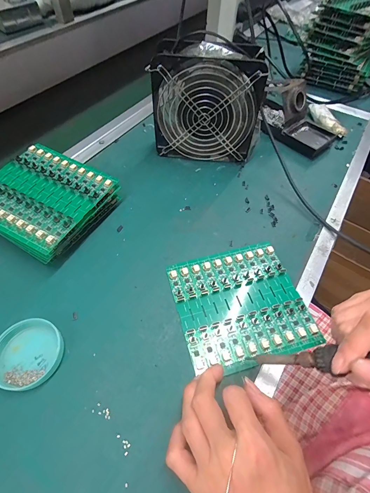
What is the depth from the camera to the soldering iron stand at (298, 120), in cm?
47.0
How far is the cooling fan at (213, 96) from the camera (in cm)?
40.0
